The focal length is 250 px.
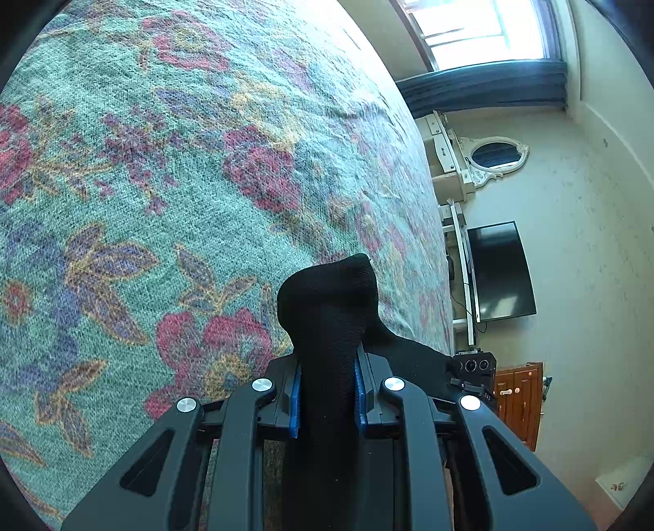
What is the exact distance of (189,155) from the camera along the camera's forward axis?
0.312ft

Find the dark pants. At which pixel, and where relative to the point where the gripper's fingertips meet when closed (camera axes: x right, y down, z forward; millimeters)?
(327,327), offset (0, -15, -34)

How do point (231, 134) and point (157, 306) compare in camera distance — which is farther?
point (231, 134)

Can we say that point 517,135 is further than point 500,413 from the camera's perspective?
Yes

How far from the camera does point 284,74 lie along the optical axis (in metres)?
0.17

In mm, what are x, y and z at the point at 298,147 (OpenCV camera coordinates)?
(-23, -99, 174)

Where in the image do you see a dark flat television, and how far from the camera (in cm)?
(499, 270), 176.4 cm

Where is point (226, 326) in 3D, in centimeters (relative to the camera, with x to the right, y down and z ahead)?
(-4.4, 2.2, 10.3)

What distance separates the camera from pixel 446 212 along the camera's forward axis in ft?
7.13

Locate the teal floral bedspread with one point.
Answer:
(172, 196)

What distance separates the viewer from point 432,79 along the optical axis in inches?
79.48

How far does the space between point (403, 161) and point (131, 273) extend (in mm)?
624

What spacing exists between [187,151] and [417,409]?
0.14 m

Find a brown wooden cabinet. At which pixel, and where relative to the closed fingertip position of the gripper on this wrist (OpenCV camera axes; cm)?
(519,400), offset (134.2, 83.5, 107.9)

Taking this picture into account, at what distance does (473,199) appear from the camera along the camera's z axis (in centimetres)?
232.8

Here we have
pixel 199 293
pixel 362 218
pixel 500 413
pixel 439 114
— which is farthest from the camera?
pixel 439 114

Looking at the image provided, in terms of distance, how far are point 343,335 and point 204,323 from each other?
5.7 cm

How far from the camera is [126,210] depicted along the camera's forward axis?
0.07m

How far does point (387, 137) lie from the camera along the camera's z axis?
46.8cm

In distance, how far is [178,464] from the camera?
0.133 ft

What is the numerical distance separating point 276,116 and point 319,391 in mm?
179
